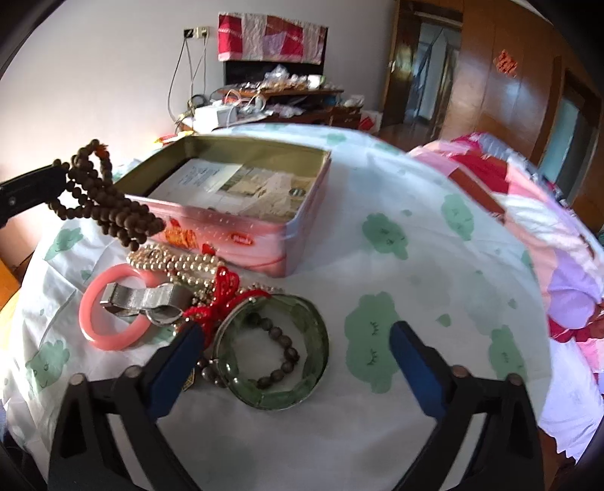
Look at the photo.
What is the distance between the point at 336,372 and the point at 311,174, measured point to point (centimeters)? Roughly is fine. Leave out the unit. 22
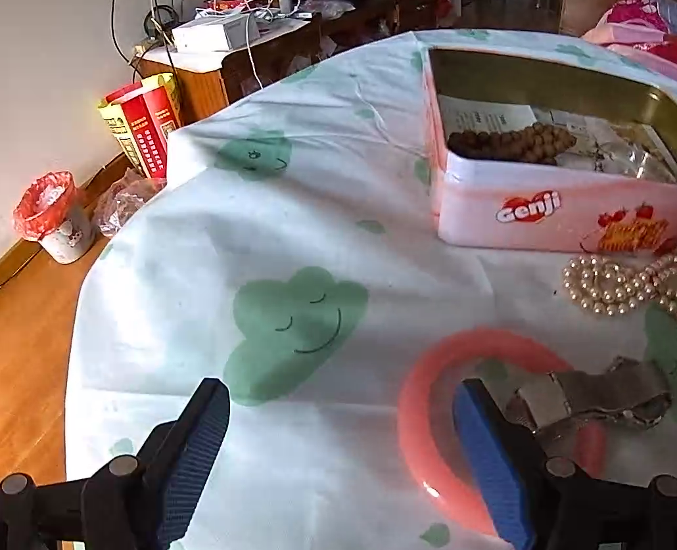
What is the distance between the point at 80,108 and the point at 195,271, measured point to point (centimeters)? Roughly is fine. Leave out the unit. 131
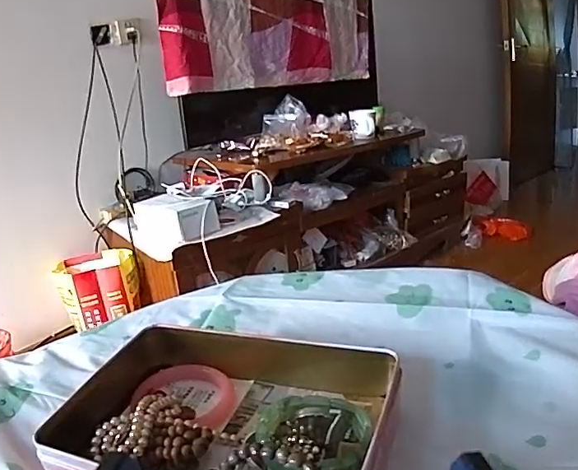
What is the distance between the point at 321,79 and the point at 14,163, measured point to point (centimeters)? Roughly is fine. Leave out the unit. 111
